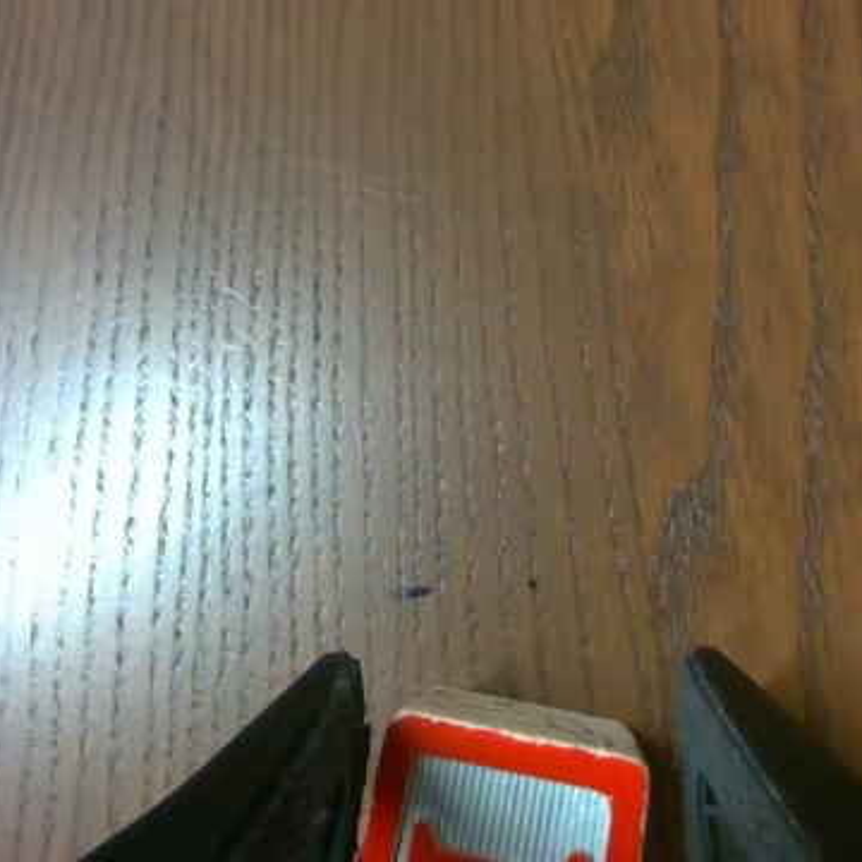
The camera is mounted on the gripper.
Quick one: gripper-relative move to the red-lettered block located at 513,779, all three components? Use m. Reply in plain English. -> Go 0.001 m right, 0.004 m down and 0.006 m back.
